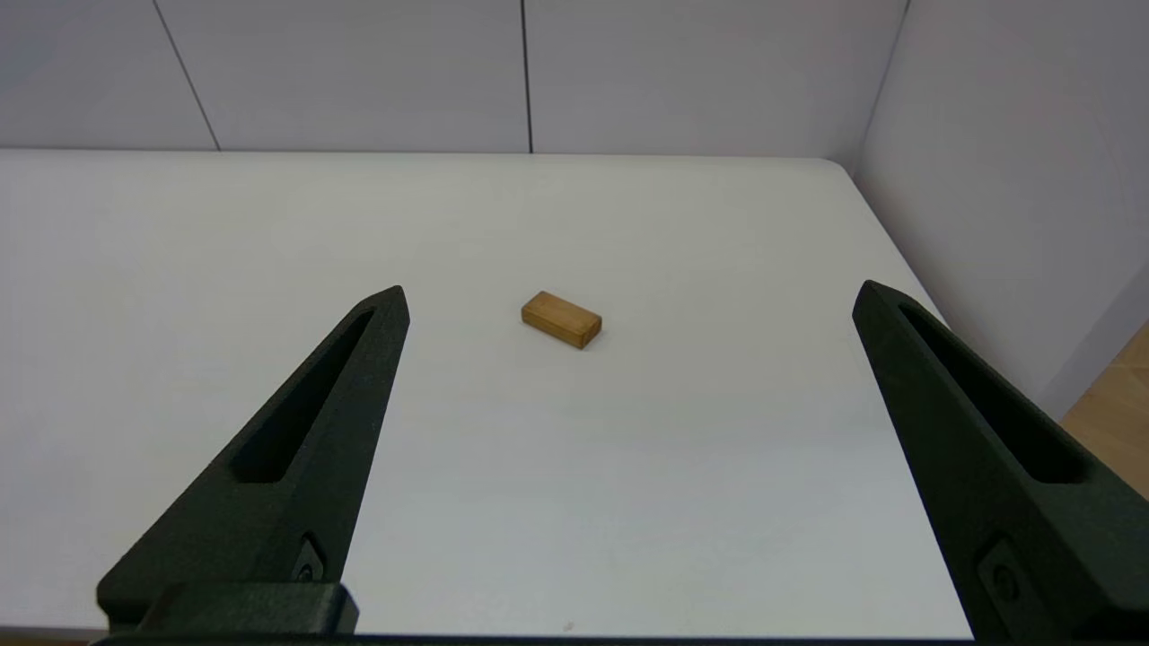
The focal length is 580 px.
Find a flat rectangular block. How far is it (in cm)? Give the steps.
Location: (561, 319)
Endpoints: (526, 303), (596, 335)
Span in the image = √((596 - 526)² + (335 - 303)²) = 77 px
True span ≈ 6.2 cm
Depth = focal length · true span / span in the image = 580 · 6.2 / 77 = 46.7 cm
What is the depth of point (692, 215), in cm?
59.5
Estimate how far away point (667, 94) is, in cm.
65.1
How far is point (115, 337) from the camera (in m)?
0.459
